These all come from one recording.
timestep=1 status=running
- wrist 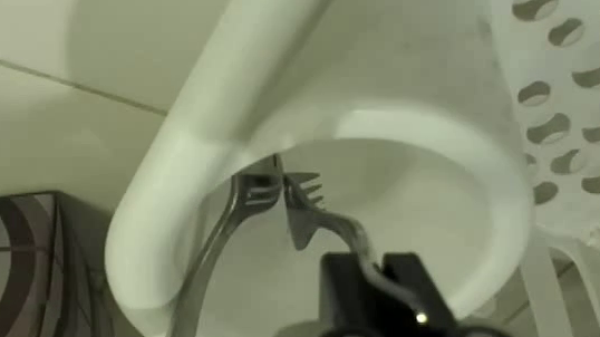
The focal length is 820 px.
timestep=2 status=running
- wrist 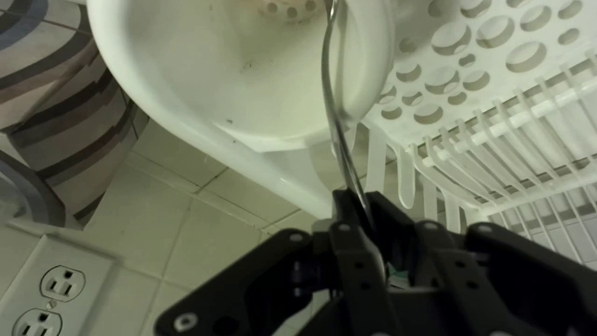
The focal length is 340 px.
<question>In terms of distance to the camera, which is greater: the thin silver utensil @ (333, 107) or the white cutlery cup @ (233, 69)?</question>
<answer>The white cutlery cup is the farther one.</answer>
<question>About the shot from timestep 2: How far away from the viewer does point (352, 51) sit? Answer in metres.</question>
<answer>It's about 0.15m away.</answer>
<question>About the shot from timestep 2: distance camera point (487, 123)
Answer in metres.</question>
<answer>Estimated at 0.28m.</answer>
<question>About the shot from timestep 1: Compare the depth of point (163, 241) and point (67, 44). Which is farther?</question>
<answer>Point (67, 44) is further away.</answer>
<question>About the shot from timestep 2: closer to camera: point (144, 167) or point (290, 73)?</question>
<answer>Point (290, 73), it seems.</answer>
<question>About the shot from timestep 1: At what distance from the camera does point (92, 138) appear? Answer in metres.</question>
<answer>The camera is 0.35m from point (92, 138).</answer>
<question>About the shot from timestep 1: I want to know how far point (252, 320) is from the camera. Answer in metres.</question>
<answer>Roughly 0.28m.</answer>
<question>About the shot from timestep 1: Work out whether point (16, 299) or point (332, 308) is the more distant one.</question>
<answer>Point (16, 299) is deeper.</answer>
